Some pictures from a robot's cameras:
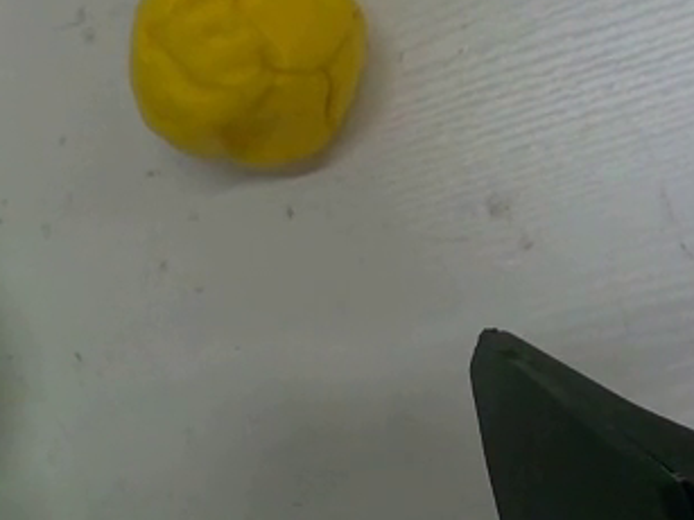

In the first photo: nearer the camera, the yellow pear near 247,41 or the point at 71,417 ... the yellow pear near 247,41
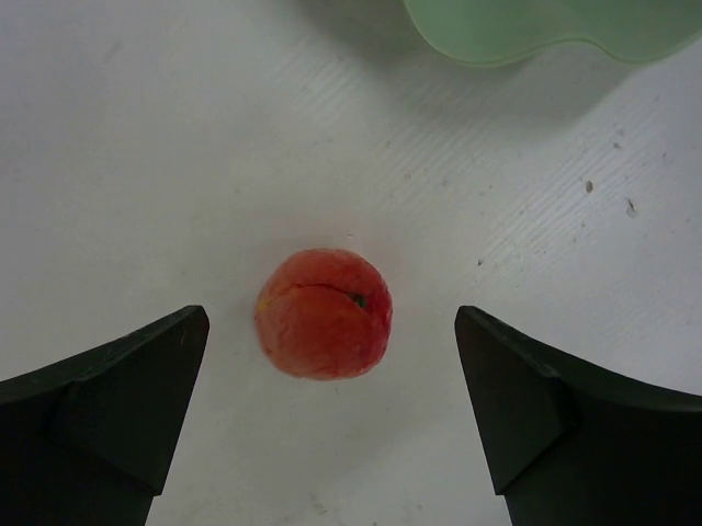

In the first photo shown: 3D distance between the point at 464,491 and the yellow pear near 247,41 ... 0.139 m
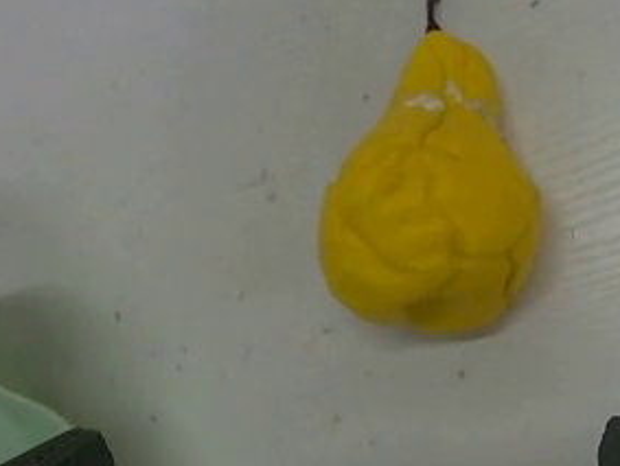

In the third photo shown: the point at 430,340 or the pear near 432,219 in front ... the pear near 432,219
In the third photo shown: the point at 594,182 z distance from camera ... 0.255 m
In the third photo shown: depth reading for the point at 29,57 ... 0.351 m
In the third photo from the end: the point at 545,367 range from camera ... 0.126 m
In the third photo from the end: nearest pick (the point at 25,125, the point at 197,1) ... the point at 197,1
